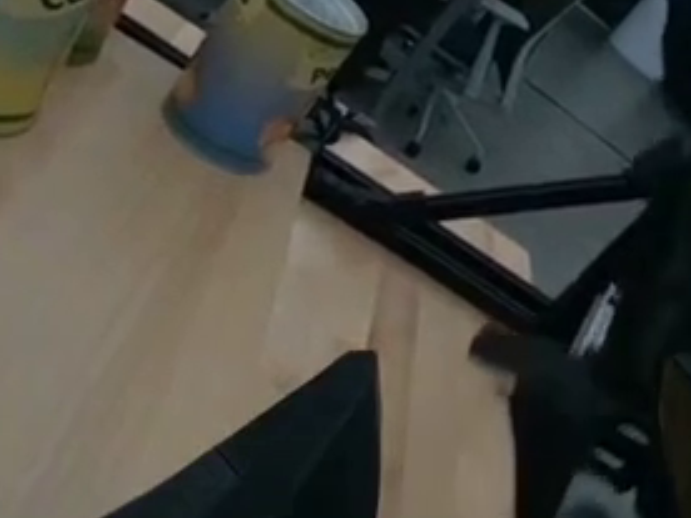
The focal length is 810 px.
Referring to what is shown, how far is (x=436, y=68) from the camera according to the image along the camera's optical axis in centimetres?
297.8

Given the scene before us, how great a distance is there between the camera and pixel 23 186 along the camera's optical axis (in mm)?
344

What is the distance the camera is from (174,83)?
0.465 meters

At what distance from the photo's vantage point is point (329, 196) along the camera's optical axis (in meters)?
0.764

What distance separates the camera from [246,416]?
12.57 inches

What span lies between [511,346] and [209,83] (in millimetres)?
206

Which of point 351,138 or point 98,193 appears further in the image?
point 351,138

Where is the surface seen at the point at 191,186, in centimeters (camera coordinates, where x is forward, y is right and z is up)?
(40.7, -7.3, 3.5)

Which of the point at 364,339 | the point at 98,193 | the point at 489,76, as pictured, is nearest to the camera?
the point at 98,193

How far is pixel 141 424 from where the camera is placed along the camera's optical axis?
28.9 cm

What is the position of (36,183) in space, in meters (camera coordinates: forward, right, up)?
(0.350, -0.124, 0.031)

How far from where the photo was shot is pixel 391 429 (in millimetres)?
600

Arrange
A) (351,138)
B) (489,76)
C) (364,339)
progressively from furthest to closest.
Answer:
(489,76) → (351,138) → (364,339)

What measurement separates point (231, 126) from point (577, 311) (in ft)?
1.566

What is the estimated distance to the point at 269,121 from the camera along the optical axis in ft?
1.435

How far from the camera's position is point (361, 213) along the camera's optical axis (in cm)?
76.9

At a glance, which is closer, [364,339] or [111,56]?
[111,56]

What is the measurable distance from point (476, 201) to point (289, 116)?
0.346 m

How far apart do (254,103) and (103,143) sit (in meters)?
0.077

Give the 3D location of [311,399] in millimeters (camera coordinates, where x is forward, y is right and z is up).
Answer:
(88, -3, -15)

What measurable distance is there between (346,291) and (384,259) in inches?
3.31

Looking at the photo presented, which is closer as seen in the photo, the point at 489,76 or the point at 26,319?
the point at 26,319

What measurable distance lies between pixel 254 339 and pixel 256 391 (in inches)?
1.13
